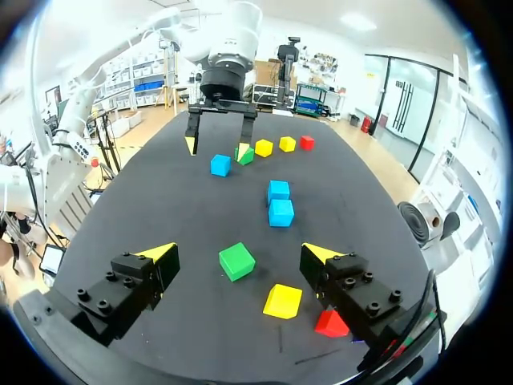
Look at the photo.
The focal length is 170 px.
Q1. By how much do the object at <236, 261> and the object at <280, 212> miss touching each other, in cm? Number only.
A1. 6.6

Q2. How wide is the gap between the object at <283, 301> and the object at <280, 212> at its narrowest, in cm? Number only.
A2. 10.1

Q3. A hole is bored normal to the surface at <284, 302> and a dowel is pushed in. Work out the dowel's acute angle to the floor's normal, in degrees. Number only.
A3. 2

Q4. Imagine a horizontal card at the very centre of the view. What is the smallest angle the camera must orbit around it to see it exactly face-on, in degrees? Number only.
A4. 48

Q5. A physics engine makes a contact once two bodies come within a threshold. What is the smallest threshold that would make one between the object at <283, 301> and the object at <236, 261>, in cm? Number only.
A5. 3.3

